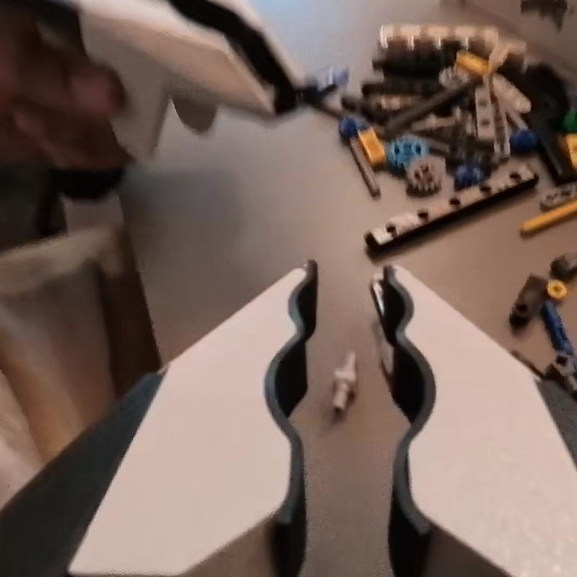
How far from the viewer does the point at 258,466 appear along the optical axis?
0.252 ft

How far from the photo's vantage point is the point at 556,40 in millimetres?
282

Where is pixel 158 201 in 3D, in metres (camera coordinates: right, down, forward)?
(-0.062, -0.042, 0.285)

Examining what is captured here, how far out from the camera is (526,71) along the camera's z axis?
11.46 inches

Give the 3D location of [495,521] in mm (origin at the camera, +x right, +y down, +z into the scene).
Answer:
(27, 30, 66)

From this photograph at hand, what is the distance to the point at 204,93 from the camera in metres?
0.18

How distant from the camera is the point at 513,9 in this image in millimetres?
309

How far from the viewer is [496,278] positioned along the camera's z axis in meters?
0.22

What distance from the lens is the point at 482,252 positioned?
0.754 ft

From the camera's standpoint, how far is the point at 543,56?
295 mm

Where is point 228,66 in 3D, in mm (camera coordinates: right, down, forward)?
(-17, -68, 178)

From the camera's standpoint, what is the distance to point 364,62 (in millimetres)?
331
